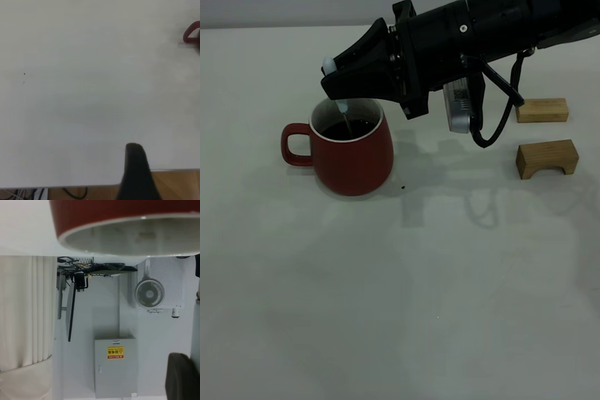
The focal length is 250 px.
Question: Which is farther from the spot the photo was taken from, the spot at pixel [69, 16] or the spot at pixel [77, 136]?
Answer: the spot at pixel [69, 16]

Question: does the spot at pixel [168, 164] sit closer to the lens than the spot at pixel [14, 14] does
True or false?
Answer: true

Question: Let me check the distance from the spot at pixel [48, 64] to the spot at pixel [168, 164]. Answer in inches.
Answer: 12.7 inches

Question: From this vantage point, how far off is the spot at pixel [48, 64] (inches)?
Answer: 22.2 inches

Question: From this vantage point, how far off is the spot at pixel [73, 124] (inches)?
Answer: 19.8 inches

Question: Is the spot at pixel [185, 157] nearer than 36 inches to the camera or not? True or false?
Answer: true

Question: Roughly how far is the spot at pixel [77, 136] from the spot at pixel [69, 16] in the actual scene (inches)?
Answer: 12.0 inches

